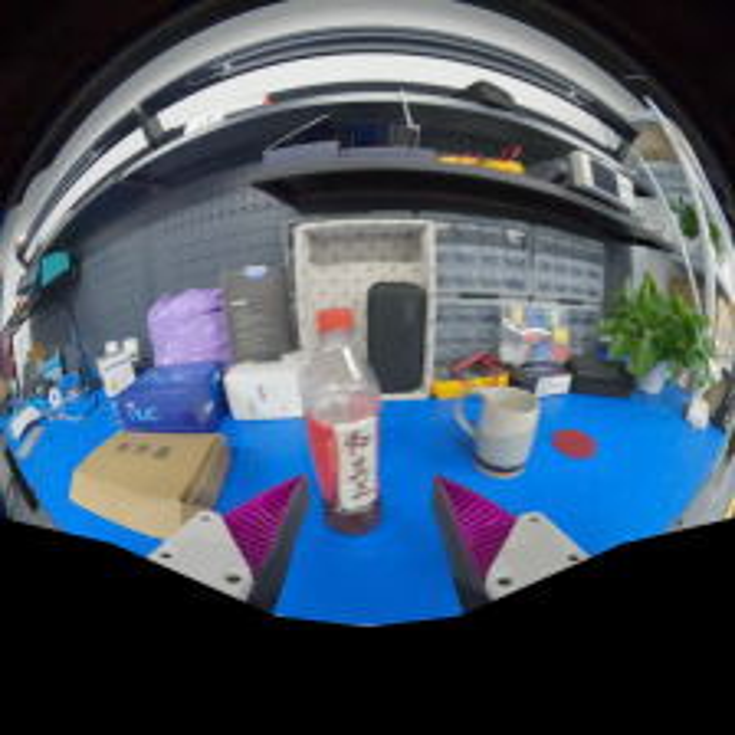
From which side should air be blown at the white cup to move it away from the photo's middle, left or right?
Left

If the photo were rotated 180 degrees, would the bottle at (342, 421) be to the right or left of the white cup?
Right

Would `dist(the white cup) > dist(the bottle at (342, 421))` evaluate to true, with dist measured from the camera?
Yes

